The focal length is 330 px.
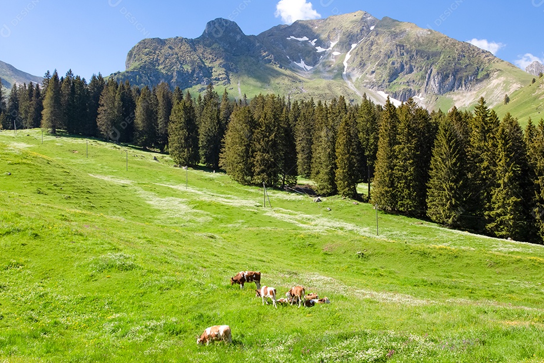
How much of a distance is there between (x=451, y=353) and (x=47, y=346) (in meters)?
14.5

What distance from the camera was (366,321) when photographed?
1401cm

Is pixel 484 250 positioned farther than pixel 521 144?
No

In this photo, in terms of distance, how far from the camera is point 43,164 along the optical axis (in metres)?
56.8

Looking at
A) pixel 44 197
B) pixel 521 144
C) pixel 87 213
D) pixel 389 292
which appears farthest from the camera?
pixel 521 144

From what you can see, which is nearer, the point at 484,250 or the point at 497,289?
the point at 497,289

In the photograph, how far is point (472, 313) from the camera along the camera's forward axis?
53.0 feet

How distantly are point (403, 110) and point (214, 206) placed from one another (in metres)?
46.6

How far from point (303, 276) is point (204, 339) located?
14445mm

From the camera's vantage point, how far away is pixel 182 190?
73.6 meters

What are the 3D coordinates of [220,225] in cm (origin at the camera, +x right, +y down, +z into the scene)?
(-780, 678, 5071)

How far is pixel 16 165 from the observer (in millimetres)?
51847

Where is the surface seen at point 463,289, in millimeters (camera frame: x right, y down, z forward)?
(17378, 9746, 28956)

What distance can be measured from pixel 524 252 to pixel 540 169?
2091cm

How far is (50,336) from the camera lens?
1383 centimetres

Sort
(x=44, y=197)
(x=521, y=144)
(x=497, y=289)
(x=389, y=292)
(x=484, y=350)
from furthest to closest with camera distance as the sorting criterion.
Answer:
(x=521, y=144), (x=44, y=197), (x=497, y=289), (x=389, y=292), (x=484, y=350)

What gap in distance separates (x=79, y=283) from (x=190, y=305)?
6941 mm

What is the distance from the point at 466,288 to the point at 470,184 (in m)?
36.8

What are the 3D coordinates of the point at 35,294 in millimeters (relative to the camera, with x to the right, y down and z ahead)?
(-11823, 5653, 17026)

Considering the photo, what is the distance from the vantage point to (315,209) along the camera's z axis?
2616 inches

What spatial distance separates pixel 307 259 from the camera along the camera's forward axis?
37.3 metres

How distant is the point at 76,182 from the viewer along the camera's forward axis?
54259mm

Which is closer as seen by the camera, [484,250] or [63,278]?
[63,278]
